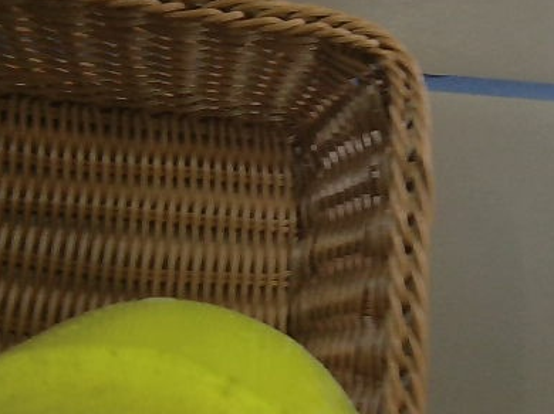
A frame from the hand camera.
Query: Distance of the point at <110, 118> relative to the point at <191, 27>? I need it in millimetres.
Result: roughly 63 millimetres
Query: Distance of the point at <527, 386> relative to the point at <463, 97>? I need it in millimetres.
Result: roughly 147 millimetres
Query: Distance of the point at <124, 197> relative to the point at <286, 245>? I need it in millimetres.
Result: roughly 73 millimetres
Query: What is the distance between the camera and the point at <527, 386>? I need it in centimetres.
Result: roughly 31.2 centimetres
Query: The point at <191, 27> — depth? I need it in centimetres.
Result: roughly 25.9 centimetres
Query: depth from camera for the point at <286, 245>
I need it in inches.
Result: roughly 11.6 inches
